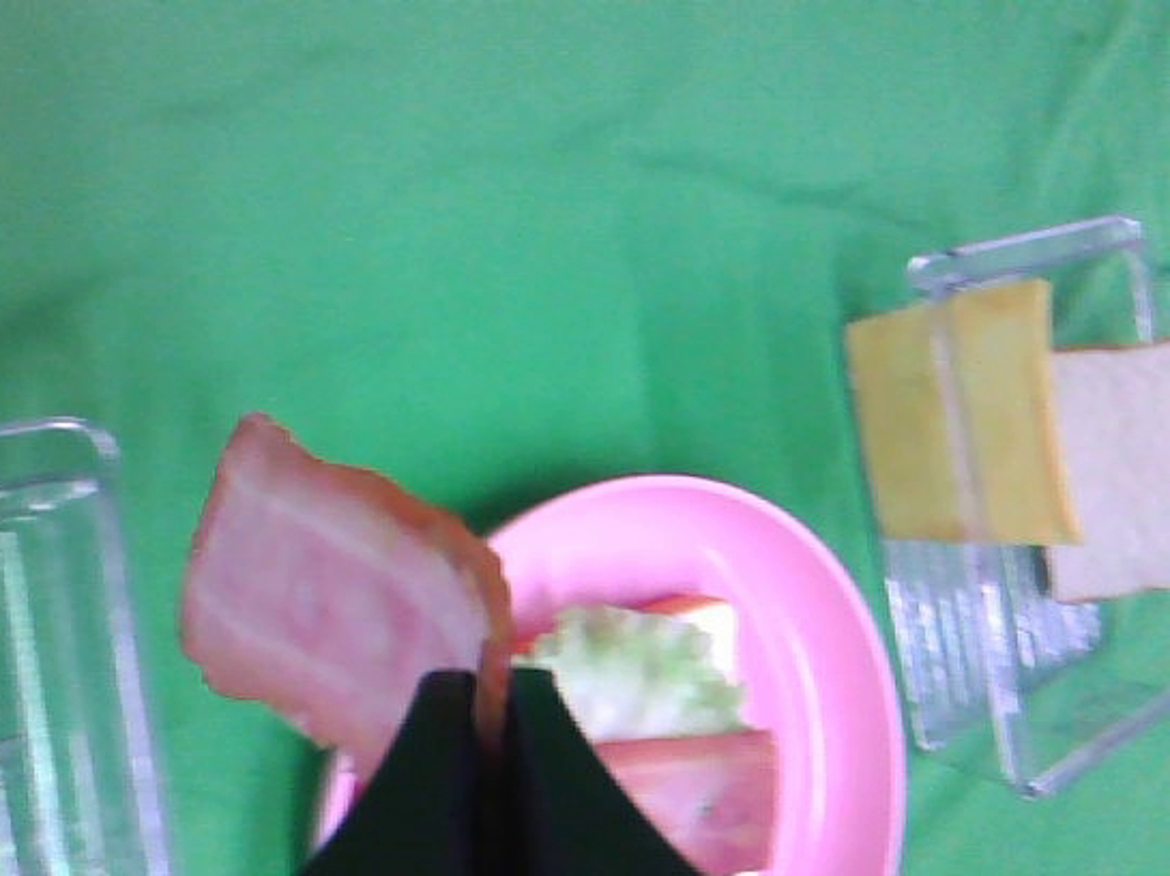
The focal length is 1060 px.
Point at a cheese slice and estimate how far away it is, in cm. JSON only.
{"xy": [1001, 494], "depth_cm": 35.6}
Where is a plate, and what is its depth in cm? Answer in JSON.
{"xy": [634, 542], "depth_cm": 33.3}
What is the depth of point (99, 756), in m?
0.259
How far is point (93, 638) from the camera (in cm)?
26.0
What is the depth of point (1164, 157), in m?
0.536
